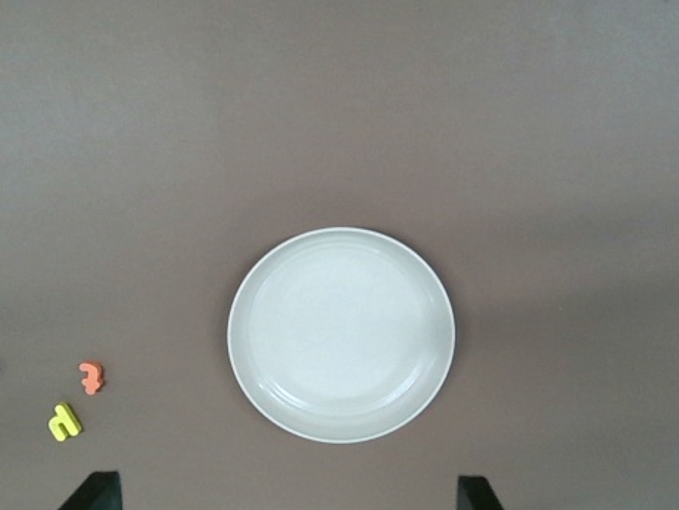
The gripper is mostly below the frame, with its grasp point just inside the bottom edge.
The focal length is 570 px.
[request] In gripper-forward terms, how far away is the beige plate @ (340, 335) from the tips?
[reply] About 353 mm.
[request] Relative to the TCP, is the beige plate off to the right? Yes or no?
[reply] Yes.
